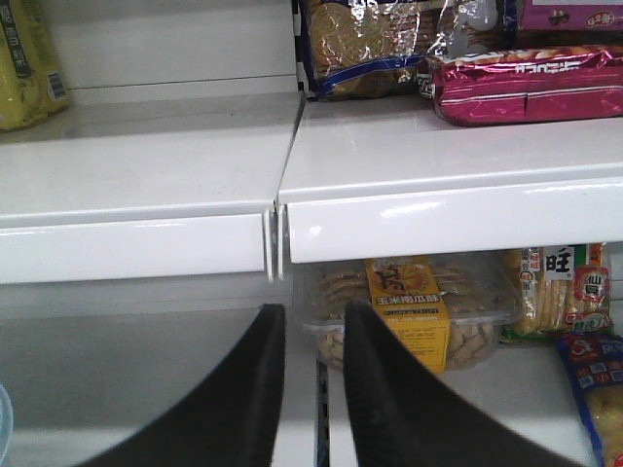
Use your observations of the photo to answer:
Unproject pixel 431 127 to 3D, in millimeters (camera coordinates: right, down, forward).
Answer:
(80, -61, 324)

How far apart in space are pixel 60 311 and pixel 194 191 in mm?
541

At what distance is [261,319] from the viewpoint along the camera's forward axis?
0.111 meters

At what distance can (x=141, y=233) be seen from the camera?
259 mm

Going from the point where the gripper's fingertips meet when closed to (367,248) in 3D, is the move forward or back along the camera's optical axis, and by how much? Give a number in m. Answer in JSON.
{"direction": "forward", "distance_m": 0.104}

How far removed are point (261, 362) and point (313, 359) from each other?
1.618ft

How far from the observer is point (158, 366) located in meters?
0.593

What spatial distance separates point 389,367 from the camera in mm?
93

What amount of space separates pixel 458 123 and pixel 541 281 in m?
0.330

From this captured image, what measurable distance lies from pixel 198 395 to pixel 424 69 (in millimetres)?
360

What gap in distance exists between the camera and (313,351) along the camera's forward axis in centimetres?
58.7

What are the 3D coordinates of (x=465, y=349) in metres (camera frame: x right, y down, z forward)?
(0.167, 0.144, 0.531)

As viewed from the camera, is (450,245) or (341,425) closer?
(450,245)

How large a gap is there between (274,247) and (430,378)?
17.0cm

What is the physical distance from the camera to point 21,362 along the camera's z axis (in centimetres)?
62.1

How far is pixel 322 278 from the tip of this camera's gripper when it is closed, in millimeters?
462

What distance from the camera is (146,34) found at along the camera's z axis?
538 mm

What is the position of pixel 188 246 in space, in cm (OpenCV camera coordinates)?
(-6.5, 1.5, 25.4)

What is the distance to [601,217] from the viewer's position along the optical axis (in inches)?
8.46

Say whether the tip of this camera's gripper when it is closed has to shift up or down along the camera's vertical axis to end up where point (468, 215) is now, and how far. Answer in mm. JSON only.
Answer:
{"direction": "up", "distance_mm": 31}

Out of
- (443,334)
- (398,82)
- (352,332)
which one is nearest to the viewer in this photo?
(352,332)

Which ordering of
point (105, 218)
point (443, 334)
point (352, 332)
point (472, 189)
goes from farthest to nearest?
1. point (443, 334)
2. point (105, 218)
3. point (472, 189)
4. point (352, 332)

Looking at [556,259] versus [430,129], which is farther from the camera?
[556,259]

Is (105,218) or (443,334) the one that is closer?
(105,218)

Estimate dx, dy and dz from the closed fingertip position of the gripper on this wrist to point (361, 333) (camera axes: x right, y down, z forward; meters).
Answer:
(0.011, -0.004, -0.010)

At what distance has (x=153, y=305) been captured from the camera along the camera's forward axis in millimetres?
685

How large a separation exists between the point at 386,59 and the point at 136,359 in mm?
463
